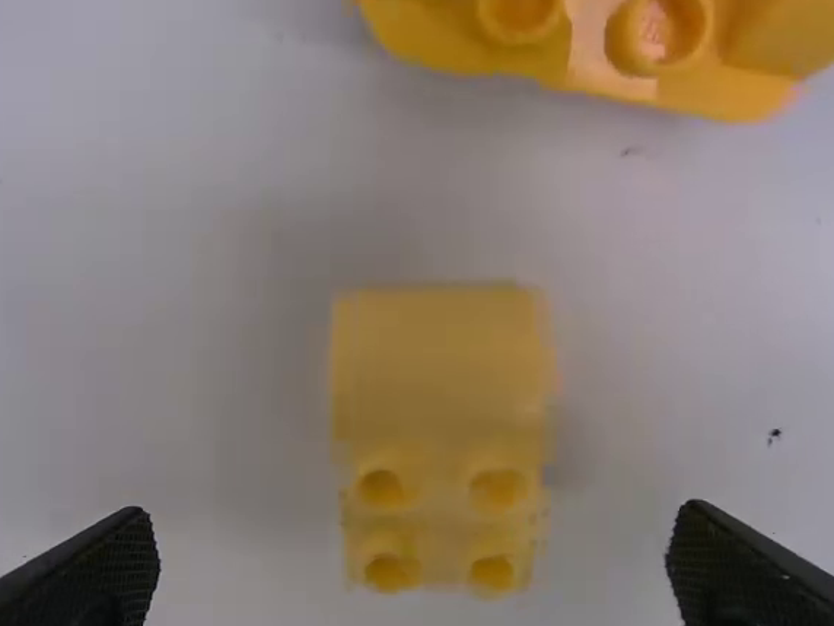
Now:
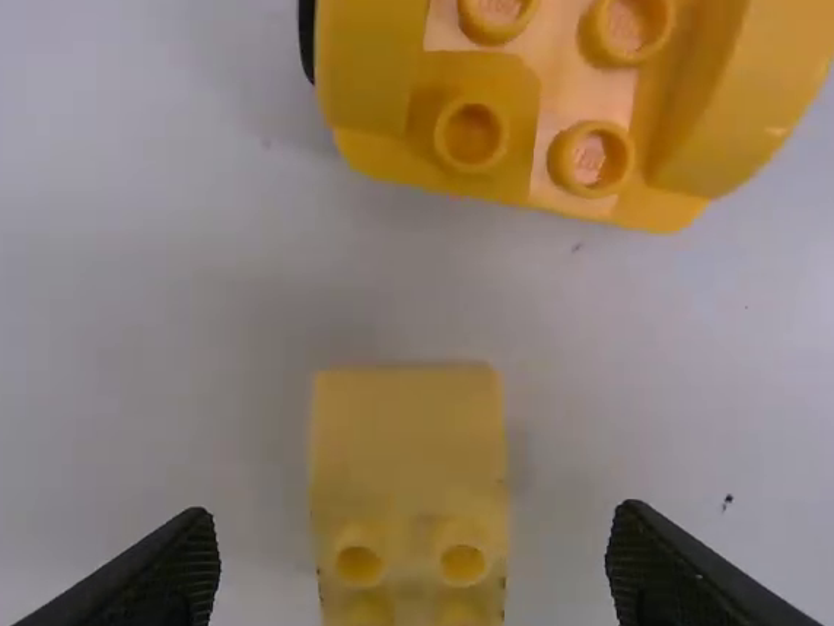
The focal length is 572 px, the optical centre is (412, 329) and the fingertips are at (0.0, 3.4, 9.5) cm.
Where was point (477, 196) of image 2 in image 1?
[525, 76]
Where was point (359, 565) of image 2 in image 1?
[383, 491]
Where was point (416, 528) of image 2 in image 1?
[443, 455]
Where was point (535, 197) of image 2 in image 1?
[593, 79]
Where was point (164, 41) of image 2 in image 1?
out of view
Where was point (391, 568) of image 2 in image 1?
[417, 494]
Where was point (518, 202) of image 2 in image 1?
[573, 85]
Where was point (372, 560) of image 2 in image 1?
[397, 486]
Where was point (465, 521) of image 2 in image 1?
[497, 449]
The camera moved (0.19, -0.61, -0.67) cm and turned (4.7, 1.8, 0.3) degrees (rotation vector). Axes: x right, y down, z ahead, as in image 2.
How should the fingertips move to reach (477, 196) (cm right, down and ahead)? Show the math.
In image 1: (525, 76)
Lens distortion: small
Corrected for the turn = (525, 76) rotated by (-4.7, -1.8, -0.3) degrees = (502, 131)
Disparity in y = 131 - 196 = -65 px
Pixels from centre = 131 - 329 = -198 px
Depth = (focal length · move down - pixels from centre · move ahead) / disparity = (572 · (-0.61) - (-198) · (-0.67)) / (-65) = (-348.92 - 132.66) / (-65) = -481.58 / (-65) = 7.4 cm
Right of the camera = (x - centre x) · depth / focal length = (477 - 412) · 7.4 / 572 = 0.8 cm
Down from the camera = (y - centre y) · depth / focal length = (196 - 329) · 7.4 / 572 = -1.7 cm
From the fingertips = (right, down, depth) - fingertips = (0.8, -1.7, 7.4) - (0.0, 3.4, 9.5) = (0.8, -5.1, -2.1) cm
Between the fingers? no
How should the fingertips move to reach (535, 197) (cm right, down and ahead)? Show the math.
In image 1: (593, 79)
Lens distortion: small
Corrected for the turn = (593, 79) rotated by (-4.7, -1.8, -0.3) degrees = (567, 134)
Disparity in y = 134 - 197 = -63 px
Pixels from centre = 134 - 329 = -195 px
Depth = (focal length · move down - pixels from centre · move ahead) / disparity = (572 · (-0.61) - (-195) · (-0.67)) / (-63) = (-348.92 - 130.65) / (-63) = -479.57 / (-63) = 7.6 cm
Right of the camera = (x - centre x) · depth / focal length = (535 - 412) · 7.6 / 572 = 1.6 cm
Down from the camera = (y - centre y) · depth / focal length = (197 - 329) · 7.6 / 572 = -1.8 cm
From the fingertips = (right, down, depth) - fingertips = (1.6, -1.8, 7.6) - (0.0, 3.4, 9.5) = (1.6, -5.2, -1.9) cm
Between the fingers? no
